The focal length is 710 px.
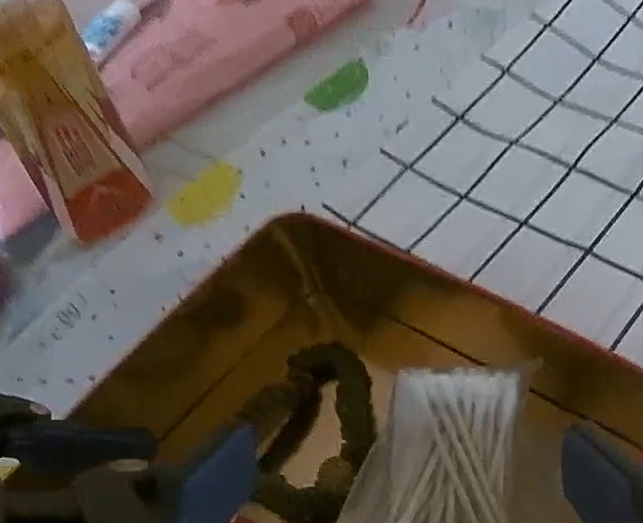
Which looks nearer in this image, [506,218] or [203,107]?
[506,218]

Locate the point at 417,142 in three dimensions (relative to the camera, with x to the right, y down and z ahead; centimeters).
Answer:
(5.5, -6.9, 40.4)

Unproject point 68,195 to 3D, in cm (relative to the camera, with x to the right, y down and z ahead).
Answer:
(-15.2, -3.9, 40.6)

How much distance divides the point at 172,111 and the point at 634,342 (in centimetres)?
35.1

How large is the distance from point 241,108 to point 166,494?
419 millimetres

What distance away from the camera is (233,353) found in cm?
31.5

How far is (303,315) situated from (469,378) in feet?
0.385

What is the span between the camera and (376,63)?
0.482 meters

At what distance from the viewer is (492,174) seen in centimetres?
37.8

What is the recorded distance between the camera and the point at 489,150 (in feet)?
1.274

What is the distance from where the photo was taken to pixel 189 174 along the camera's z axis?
1.486 ft

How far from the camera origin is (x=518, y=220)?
0.352 metres

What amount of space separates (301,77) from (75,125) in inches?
6.97

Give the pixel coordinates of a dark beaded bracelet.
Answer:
[353, 400]

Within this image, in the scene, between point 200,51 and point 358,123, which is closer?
point 358,123

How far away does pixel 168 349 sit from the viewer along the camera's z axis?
0.941ft

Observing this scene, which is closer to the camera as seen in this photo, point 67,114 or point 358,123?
point 67,114

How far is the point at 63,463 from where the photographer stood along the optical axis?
0.678 ft
